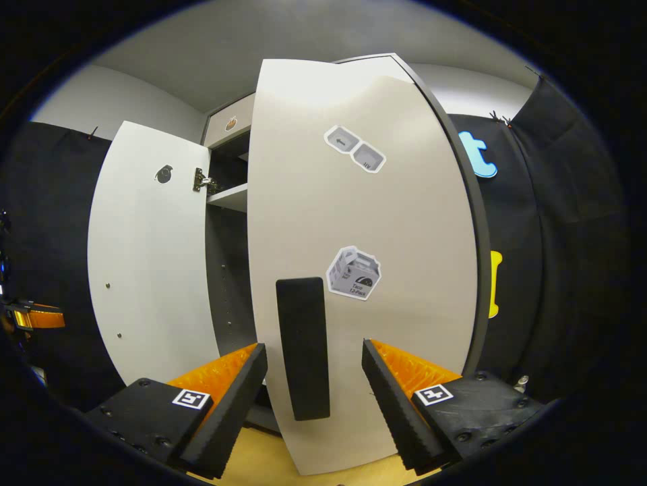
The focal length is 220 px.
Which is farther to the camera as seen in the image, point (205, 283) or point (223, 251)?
point (223, 251)

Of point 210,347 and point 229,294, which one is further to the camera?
point 229,294

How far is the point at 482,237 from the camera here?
209mm

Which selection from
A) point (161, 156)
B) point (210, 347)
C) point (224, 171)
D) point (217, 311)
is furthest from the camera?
point (224, 171)

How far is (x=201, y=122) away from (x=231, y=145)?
6.858ft

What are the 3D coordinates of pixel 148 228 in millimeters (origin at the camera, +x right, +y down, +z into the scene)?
(-322, -34, 302)

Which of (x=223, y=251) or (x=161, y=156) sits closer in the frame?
(x=161, y=156)

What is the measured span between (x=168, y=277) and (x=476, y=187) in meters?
0.53

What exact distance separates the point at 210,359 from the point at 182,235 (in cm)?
31.4

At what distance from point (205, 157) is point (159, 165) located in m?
0.14

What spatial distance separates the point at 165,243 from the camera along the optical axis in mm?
334

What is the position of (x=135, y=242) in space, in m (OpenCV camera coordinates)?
(-0.330, -0.004, 0.271)

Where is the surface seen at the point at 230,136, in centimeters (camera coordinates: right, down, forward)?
(-21.8, -29.6, 42.7)

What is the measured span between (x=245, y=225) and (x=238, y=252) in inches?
3.76

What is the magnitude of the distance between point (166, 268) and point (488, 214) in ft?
3.35

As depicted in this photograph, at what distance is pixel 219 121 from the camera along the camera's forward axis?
1.473 ft

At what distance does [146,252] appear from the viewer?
11.52 inches

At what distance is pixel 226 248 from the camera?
49.5cm

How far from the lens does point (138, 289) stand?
0.860 feet

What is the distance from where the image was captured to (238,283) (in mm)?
516

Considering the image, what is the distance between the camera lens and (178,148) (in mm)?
368

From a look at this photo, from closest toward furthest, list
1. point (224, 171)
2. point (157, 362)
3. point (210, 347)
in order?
1. point (157, 362)
2. point (210, 347)
3. point (224, 171)

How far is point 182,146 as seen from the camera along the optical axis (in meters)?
0.38
